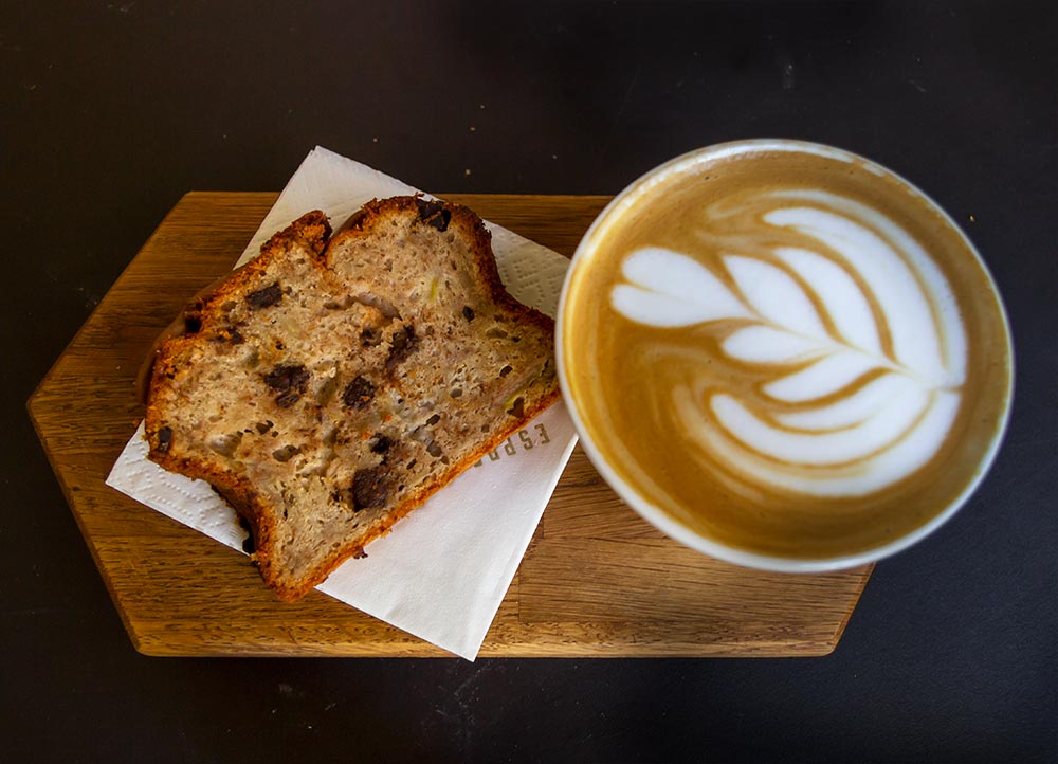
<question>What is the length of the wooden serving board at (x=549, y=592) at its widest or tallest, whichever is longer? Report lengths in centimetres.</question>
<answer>Roughly 24.8 cm.</answer>
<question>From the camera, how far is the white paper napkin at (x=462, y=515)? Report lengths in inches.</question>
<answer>Approximately 13.0 in.</answer>
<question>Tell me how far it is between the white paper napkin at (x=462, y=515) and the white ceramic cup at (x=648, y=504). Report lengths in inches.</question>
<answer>Close to 2.8 in.</answer>
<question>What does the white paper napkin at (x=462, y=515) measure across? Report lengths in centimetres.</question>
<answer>About 13.1 cm, judging by the image.</answer>
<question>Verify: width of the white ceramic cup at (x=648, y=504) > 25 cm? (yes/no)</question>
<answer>no</answer>
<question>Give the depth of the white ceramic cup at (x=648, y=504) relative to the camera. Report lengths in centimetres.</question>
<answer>It's roughly 27.8 cm from the lens.</answer>
